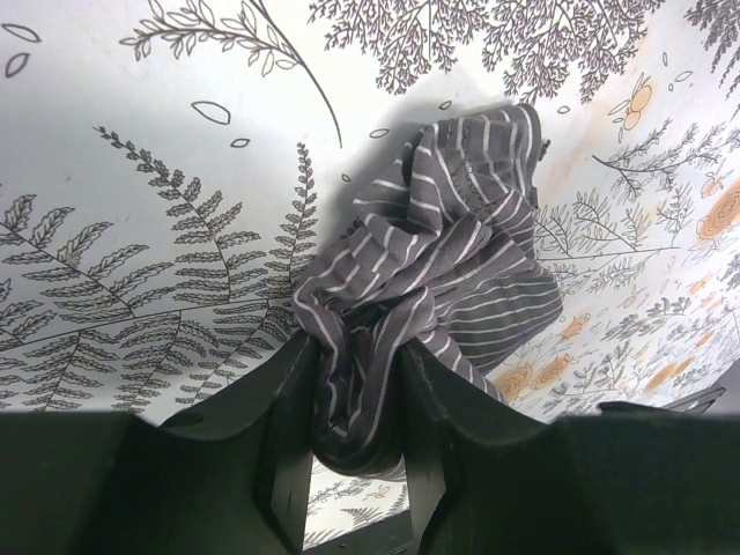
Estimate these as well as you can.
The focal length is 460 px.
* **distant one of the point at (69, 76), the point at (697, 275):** point at (697, 275)
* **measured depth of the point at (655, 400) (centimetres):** 47.5
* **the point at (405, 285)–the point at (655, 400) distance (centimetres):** 47.1
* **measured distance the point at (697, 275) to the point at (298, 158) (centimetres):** 31.6
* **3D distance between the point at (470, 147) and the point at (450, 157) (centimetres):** 0.8
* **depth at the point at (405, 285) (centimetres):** 13.2
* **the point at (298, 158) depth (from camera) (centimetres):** 11.4
